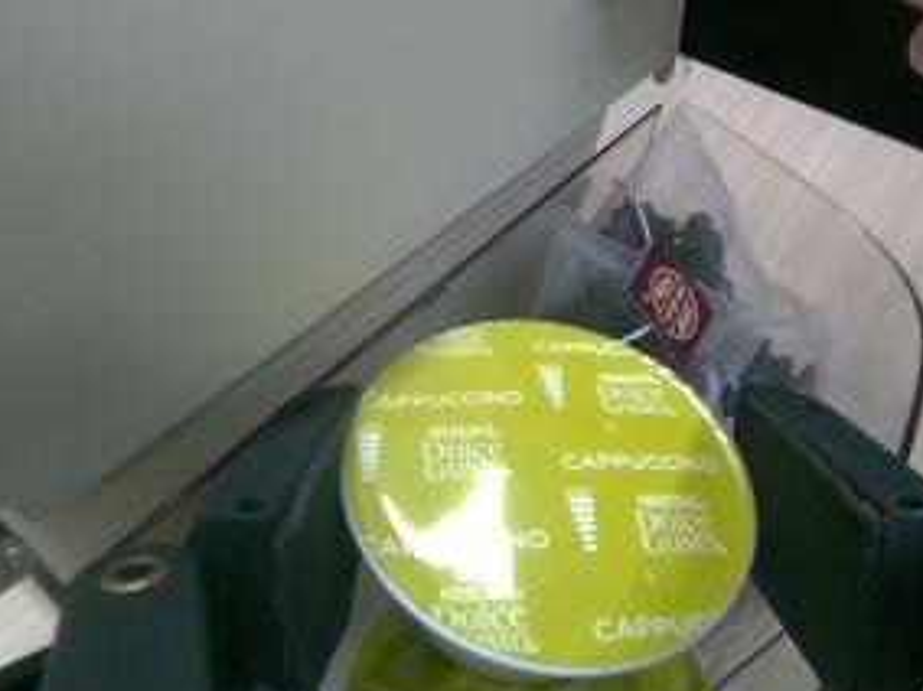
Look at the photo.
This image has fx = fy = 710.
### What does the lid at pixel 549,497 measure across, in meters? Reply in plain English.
Edge to edge, the lid at pixel 549,497 spans 0.047m.

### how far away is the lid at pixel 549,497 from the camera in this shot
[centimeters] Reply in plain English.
The lid at pixel 549,497 appears at a camera distance of 7.9cm.

